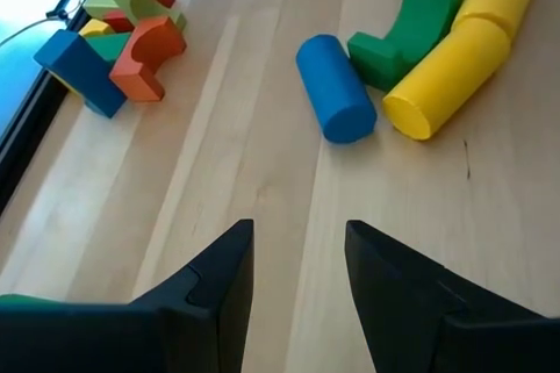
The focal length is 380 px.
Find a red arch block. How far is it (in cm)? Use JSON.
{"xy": [156, 43], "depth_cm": 29.3}
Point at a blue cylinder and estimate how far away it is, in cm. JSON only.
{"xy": [337, 92], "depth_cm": 19.3}
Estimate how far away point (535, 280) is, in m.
0.15
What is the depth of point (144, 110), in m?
0.28
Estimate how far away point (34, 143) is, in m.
0.31
